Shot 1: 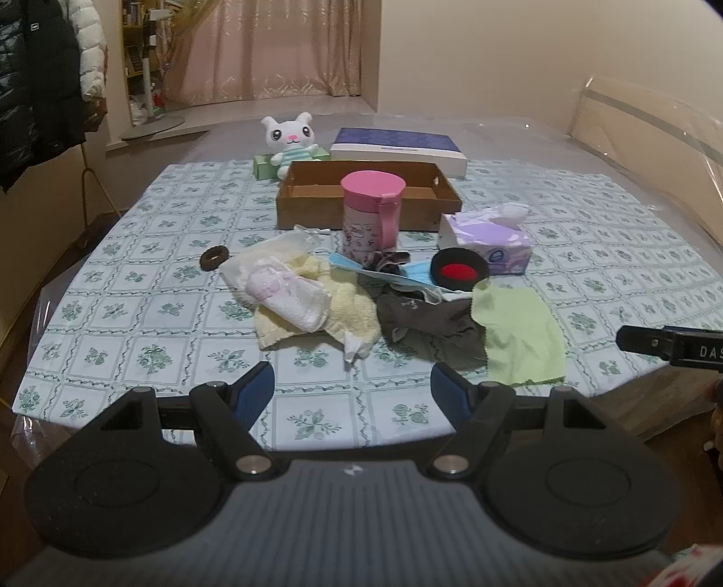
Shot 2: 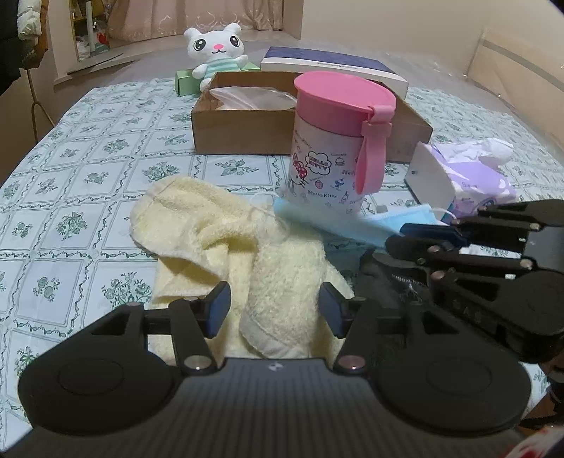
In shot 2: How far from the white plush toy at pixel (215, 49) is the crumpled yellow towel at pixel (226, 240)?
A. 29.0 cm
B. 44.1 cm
B
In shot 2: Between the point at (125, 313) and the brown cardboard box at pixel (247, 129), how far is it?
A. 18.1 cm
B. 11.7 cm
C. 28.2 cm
C
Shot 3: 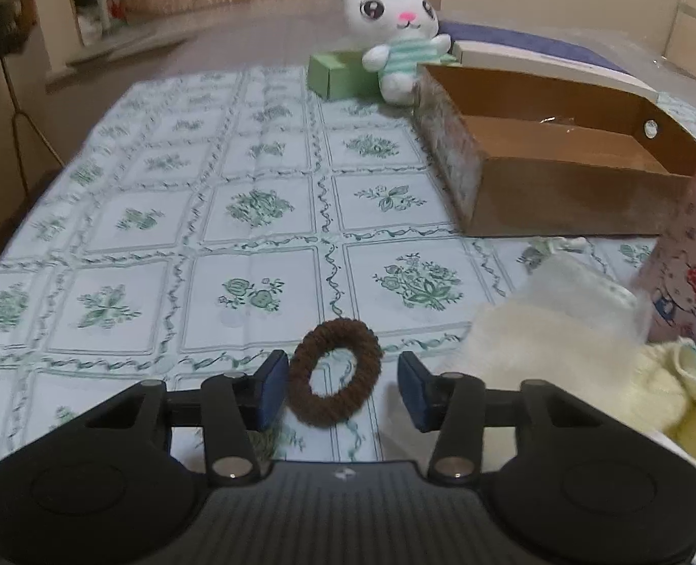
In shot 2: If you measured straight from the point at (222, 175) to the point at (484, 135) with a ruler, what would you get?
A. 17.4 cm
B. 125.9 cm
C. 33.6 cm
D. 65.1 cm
D
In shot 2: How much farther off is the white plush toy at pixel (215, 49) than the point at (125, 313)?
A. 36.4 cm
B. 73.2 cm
A
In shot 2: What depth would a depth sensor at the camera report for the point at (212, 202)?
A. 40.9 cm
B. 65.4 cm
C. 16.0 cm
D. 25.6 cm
D
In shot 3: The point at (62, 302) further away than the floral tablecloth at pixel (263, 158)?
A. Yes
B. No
B
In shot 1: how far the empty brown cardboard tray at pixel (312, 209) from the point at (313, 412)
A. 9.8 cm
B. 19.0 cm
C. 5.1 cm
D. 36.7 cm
D
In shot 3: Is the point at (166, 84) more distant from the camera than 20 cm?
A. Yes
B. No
A
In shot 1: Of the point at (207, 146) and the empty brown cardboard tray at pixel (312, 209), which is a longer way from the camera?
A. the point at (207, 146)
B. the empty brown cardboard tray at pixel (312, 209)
A
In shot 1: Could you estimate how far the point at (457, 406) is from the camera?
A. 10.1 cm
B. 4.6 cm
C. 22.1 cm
A
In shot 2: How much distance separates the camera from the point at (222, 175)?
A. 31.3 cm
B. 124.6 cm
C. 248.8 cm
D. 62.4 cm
A
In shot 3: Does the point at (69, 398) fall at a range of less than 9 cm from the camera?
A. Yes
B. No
B
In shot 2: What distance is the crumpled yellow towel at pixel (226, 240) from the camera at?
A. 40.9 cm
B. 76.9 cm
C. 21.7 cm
C
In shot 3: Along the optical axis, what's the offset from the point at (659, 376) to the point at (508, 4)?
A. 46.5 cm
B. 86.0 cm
B
